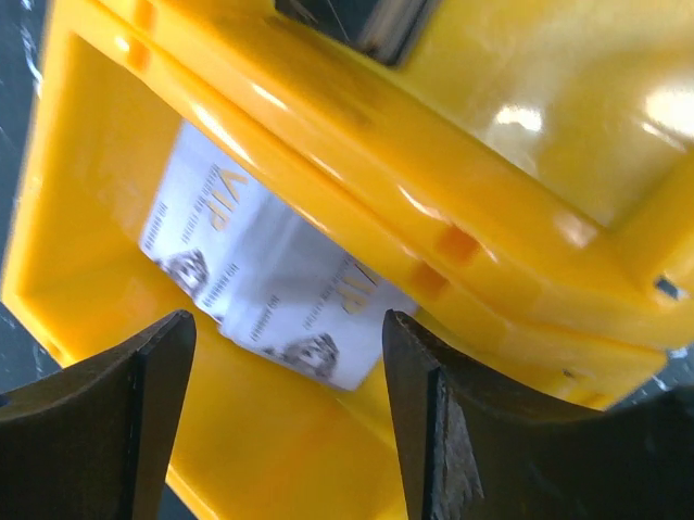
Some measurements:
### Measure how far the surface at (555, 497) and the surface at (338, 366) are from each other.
about 12.7cm

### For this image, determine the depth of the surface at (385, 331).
about 14.4cm

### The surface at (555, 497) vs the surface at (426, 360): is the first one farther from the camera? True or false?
false

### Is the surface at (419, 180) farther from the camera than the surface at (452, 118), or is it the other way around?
the surface at (452, 118)

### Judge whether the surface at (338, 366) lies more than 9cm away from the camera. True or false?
true

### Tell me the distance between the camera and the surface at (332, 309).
about 16.9cm

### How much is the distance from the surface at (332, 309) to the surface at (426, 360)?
about 7.3cm

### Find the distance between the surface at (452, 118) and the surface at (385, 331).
about 7.2cm

